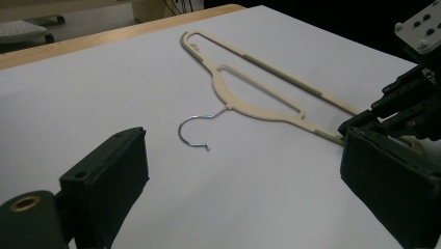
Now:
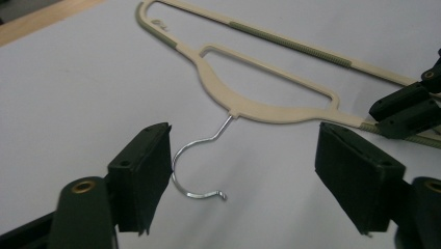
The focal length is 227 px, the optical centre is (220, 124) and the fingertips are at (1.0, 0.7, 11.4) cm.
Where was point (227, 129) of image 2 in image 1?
[222, 115]
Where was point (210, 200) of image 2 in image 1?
[198, 148]
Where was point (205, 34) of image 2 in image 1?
[224, 59]
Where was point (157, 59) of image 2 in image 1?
[188, 68]
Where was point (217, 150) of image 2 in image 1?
[212, 125]
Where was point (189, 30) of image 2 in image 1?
[214, 54]
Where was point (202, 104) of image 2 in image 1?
[209, 97]
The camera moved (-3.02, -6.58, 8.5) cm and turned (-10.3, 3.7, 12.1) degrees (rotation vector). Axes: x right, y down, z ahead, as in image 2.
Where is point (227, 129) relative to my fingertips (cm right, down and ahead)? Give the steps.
Same point in image 1: (222, 115)
Lens distortion: small
Without the rotation = (222, 115) rotated by (10.3, -3.7, -12.1) degrees = (201, 75)
Shift in y = 75 - 129 = -54 px
Pixels from centre = 75 - 124 = -49 px
Depth = (focal length × move down - pixels from centre × move ahead) / shift = (227 × (-6.58) - (-49) × 8.5) / (-54) = (-1493.66 - (-416.5)) / (-54) = -1077.16 / (-54) = 19.9 cm
Right of the camera = (x - centre x) × depth / focal length = (227 - 220) × 19.9 / 227 = 0.6 cm
Down from the camera = (y - centre y) × depth / focal length = (129 - 124) × 19.9 / 227 = 0.4 cm
Offset = (right, down, depth) - fingertips = (0.6, 0.4, 19.9) - (1.0, 0.7, 11.4) = (-0.4, -0.3, 8.5) cm
Would the fingertips close on that exact spot? no
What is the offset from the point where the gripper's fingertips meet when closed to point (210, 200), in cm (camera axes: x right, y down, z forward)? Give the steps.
Same point in image 1: (198, 148)
Lens distortion: small
Without the rotation = (198, 148) rotated by (10.3, -3.7, -12.1) degrees = (185, 113)
Shift in y = 113 - 200 = -87 px
Pixels from centre = 113 - 124 = -11 px
Depth = (focal length × move down - pixels from centre × move ahead) / shift = (227 × (-6.58) - (-11) × 8.5) / (-87) = (-1493.66 - (-93.5)) / (-87) = -1400.16 / (-87) = 16.1 cm
Right of the camera = (x - centre x) × depth / focal length = (210 - 220) × 16.1 / 227 = -0.7 cm
Down from the camera = (y - centre y) × depth / focal length = (200 - 124) × 16.1 / 227 = 5.4 cm
Offset = (right, down, depth) - fingertips = (-0.7, 5.4, 16.1) - (1.0, 0.7, 11.4) = (-1.7, 4.7, 4.7) cm
Would the fingertips close on that exact spot? no
